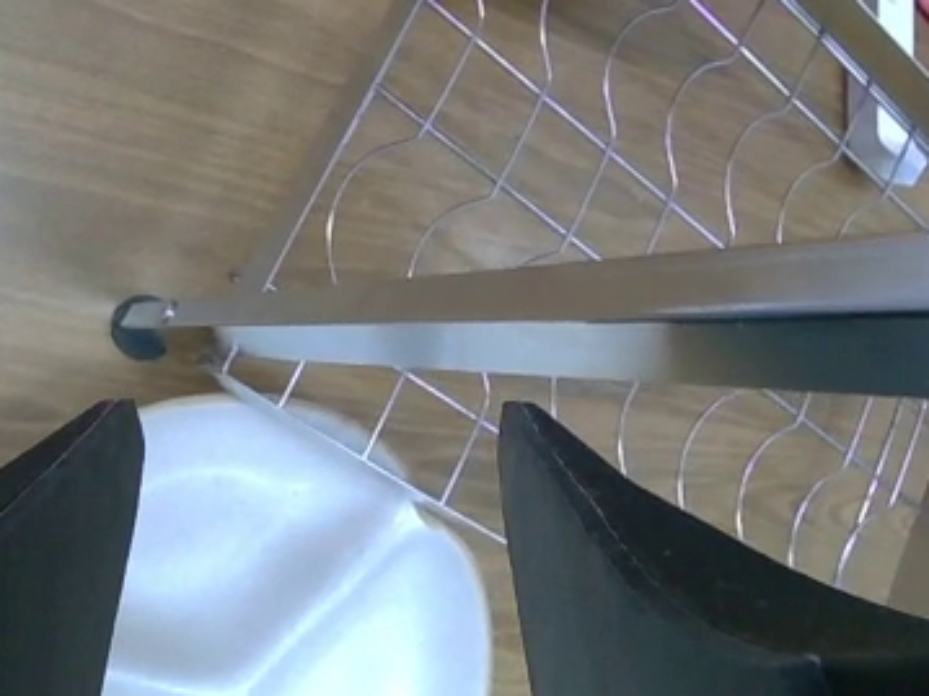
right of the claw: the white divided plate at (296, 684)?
No
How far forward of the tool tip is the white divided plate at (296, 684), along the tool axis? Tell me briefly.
The axial distance from the jaws to the white divided plate at (296, 684) is 48 mm.
